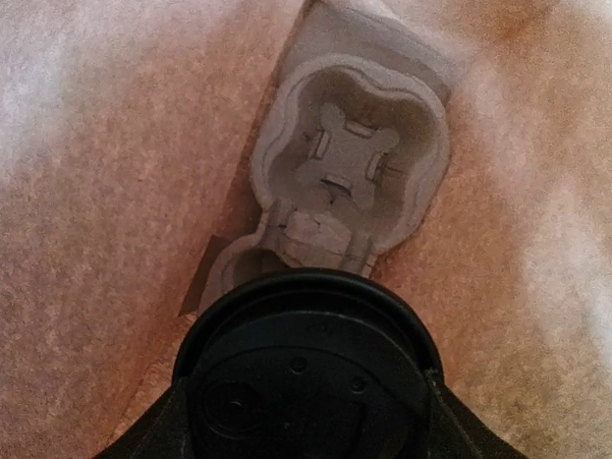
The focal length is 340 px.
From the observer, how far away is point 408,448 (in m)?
0.06

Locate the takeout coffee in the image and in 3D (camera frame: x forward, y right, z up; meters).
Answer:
[306,367], at (0.080, 0.000, -0.034)

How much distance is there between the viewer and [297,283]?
0.09m

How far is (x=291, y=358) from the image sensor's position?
0.08 m

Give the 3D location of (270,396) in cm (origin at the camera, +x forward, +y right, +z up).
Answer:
(7.9, -0.9, -4.2)

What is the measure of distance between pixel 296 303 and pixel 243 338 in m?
0.02

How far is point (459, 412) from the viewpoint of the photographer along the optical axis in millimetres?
66

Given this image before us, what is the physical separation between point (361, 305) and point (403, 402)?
0.03 metres

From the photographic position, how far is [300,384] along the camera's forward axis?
79mm

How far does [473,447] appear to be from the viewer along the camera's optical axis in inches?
2.09

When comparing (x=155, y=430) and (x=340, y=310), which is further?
(x=340, y=310)

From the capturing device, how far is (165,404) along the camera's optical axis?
0.07 meters

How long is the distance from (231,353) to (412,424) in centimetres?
4.8

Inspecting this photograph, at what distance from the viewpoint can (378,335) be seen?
8.1cm

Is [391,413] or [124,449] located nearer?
[124,449]

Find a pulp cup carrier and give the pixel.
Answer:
[350, 170]

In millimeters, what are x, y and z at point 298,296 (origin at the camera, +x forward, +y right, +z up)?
(92, -2, -18)

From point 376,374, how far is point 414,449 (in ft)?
0.07
